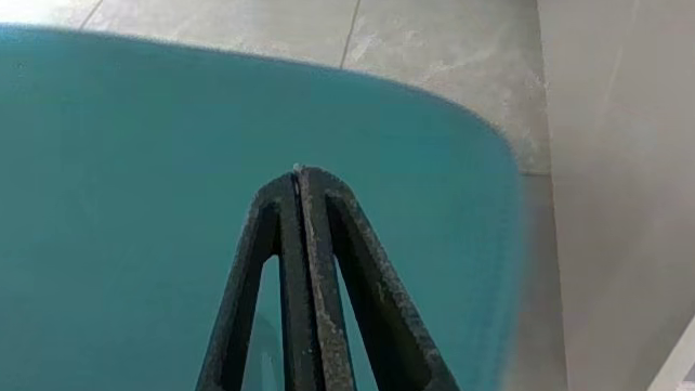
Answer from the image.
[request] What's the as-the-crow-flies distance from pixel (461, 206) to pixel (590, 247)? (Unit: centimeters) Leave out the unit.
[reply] 59.3
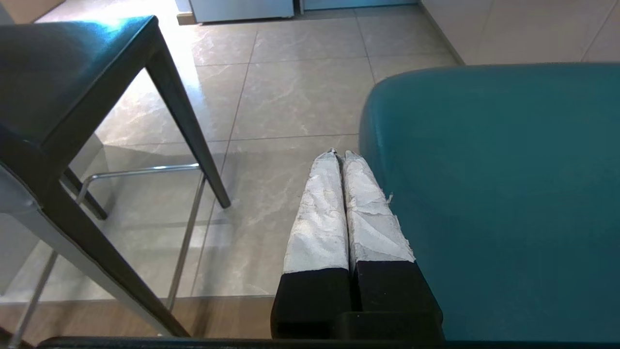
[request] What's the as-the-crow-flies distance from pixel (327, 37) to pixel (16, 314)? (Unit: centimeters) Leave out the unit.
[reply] 172.6
